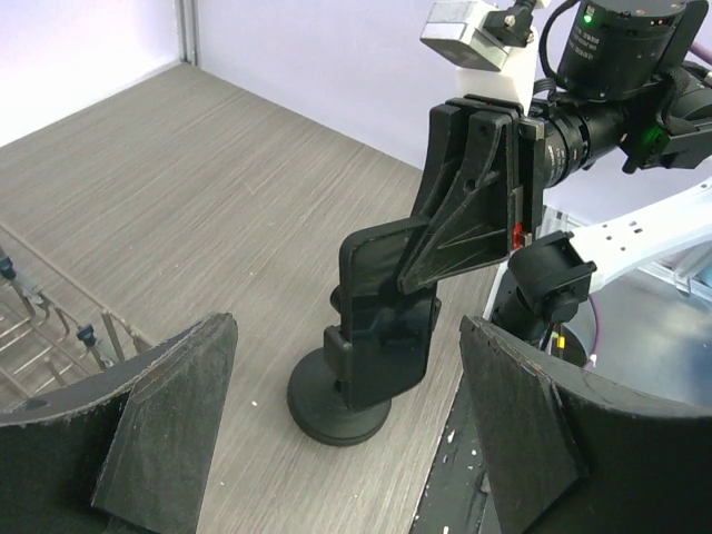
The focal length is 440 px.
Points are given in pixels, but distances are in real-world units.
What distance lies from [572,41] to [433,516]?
41.2cm

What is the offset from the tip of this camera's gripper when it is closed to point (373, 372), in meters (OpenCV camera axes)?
(0.015, 0.058, 0.175)

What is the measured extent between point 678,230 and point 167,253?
1.930 feet

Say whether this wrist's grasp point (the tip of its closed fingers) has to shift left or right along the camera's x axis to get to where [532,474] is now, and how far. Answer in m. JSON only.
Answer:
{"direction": "right", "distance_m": 0.040}

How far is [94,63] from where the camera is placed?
0.712 m

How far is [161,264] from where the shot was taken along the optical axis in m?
0.538

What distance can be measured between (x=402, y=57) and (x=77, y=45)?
511 mm

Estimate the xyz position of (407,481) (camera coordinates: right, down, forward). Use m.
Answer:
(0.050, 0.211, 0.432)

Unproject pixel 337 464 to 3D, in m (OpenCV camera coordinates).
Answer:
(-0.019, 0.192, 0.429)

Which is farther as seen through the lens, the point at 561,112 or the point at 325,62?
the point at 325,62

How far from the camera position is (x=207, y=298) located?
0.520 metres

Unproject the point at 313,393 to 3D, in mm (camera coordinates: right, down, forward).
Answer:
(-45, 126, 446)

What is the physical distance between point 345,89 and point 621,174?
48.9cm

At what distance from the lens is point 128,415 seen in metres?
0.078

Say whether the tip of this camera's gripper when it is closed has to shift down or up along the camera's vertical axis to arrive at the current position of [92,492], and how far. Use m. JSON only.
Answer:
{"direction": "down", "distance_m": 0.017}

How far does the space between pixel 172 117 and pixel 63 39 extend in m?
0.178

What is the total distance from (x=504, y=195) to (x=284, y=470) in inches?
12.61

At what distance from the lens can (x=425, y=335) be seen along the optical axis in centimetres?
33.7

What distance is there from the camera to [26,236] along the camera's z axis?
1.711 ft

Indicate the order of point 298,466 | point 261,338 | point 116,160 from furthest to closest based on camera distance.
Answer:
point 116,160
point 261,338
point 298,466

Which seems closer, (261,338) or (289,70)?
(261,338)

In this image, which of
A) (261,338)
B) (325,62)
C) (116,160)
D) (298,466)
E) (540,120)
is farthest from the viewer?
(325,62)

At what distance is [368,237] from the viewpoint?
0.270m

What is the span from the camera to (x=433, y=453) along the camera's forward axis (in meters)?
0.456

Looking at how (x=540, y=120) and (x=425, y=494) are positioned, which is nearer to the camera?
(x=540, y=120)

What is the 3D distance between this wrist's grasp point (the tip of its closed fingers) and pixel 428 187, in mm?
173

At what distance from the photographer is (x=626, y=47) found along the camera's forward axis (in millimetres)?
256
